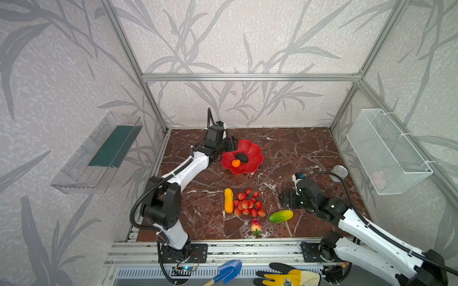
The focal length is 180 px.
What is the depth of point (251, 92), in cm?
106.5
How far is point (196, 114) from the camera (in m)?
1.194
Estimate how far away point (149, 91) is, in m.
1.021
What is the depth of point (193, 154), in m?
0.609
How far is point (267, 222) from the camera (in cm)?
84.1
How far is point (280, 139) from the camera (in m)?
1.178
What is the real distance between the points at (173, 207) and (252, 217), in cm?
48.8
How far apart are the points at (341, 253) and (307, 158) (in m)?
0.555
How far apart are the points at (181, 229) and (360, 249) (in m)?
0.607
